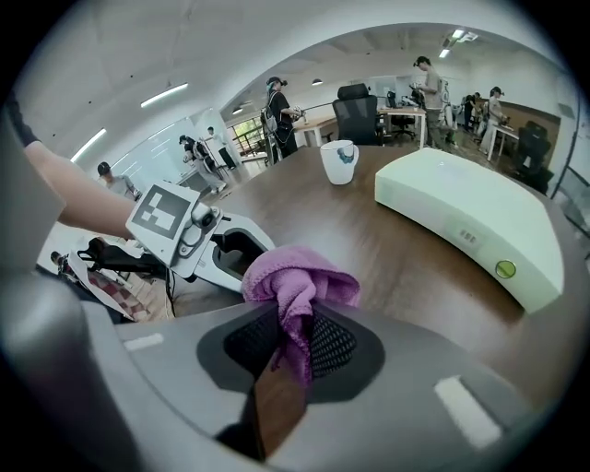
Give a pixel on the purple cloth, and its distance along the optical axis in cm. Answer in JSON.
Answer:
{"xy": [297, 277], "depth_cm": 10.0}

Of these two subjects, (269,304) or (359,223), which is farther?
(359,223)

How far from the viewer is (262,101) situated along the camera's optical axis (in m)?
3.703

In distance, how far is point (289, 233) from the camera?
26.6 cm

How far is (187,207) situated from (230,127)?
5944 millimetres

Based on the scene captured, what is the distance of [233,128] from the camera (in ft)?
13.839

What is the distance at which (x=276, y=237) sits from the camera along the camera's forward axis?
0.885 ft

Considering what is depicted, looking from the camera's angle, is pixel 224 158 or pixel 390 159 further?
pixel 224 158

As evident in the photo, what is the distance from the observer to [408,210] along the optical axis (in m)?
0.189

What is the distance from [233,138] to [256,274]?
5.983m

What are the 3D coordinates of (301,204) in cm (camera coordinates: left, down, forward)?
(-1.4, -6.1, 32.4)

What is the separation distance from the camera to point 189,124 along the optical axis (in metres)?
3.193

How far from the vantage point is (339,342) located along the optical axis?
0.061 m

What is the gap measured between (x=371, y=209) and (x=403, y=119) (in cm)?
405.0

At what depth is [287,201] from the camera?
354 millimetres

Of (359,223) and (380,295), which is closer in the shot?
(380,295)

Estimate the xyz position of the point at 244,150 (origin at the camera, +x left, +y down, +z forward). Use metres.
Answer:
(1.933, -2.991, 4.666)

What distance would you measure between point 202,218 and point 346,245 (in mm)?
203
